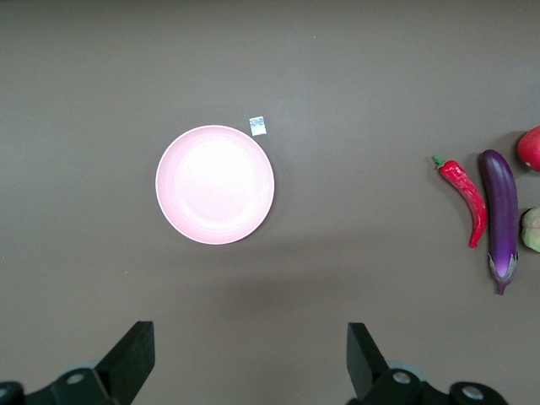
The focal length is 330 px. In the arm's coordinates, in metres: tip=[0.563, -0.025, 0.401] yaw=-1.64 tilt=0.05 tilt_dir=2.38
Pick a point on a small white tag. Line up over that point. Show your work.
Small white tag: pixel (257, 126)
Spot straight below the gripper: (273, 212)
Offset right in the image ≈ -0.024 m
Offset up in the image ≈ 0.149 m
Image right, in the arm's axes = (cos(yaw), sin(yaw)) = (cos(-1.64), sin(-1.64)) = (-0.069, -0.998)
Image up, in the arm's axes = (-sin(yaw), cos(yaw)) = (0.998, -0.069)
Move = offset right × image right + offset up × image up = -0.024 × (-0.069, -0.998) + 0.149 × (0.998, -0.069) = (0.150, 0.014) m
Target = tip + move = (0.563, -0.025) + (0.150, 0.014) = (0.713, -0.011) m
Distance to move = √(0.150² + 0.014²) = 0.151 m
Lined up before the move (within 0.02 m)? 0.151 ≥ 0.02, so no
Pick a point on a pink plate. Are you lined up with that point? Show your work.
Pink plate: pixel (214, 177)
Spot straight below the gripper: (273, 212)
Offset right in the image ≈ -0.100 m
Offset up in the image ≈ 0.063 m
Image right, in the arm's axes = (cos(yaw), sin(yaw)) = (cos(-1.64), sin(-1.64)) = (-0.069, -0.998)
Image up, in the arm's axes = (-sin(yaw), cos(yaw)) = (0.998, -0.069)
Move = offset right × image right + offset up × image up = -0.100 × (-0.069, -0.998) + 0.063 × (0.998, -0.069) = (0.070, 0.095) m
Target = tip + move = (0.563, -0.025) + (0.070, 0.095) = (0.633, 0.070) m
Distance to move = √(0.070² + 0.095²) = 0.118 m
Lined up (within 0.02 m)? 0.118 ≥ 0.02, so no
